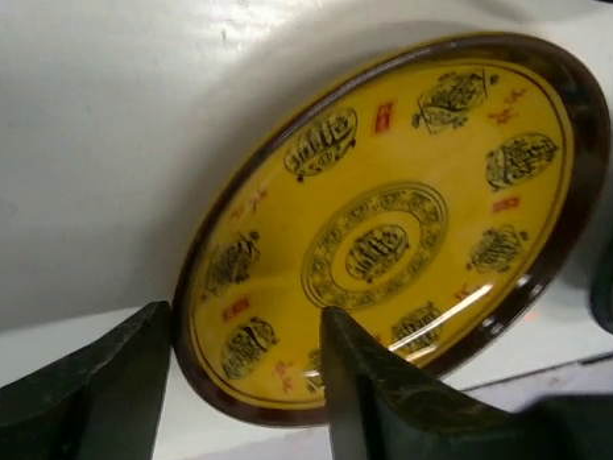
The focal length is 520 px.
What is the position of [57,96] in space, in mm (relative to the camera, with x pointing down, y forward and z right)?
(-28, 107, -53)

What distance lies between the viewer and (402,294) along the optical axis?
0.20 metres

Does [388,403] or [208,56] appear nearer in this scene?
[388,403]

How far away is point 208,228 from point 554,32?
0.12 meters

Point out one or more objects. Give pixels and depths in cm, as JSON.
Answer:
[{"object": "plate", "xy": [390, 227], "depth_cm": 17.3}]

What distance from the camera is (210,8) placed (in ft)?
0.36

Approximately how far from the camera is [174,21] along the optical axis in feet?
0.36

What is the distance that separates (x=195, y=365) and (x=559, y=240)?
143mm

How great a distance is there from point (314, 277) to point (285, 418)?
62mm

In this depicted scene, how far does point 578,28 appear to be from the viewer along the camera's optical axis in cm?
16.1

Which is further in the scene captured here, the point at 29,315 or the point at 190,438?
the point at 190,438

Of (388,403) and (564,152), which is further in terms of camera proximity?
(564,152)

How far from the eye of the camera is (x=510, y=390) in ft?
1.02

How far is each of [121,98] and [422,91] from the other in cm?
7.7

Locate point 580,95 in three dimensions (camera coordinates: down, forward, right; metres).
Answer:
(-0.038, 0.157, 0.079)

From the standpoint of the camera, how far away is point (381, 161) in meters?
0.15

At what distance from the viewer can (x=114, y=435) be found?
91mm

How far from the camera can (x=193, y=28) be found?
112mm
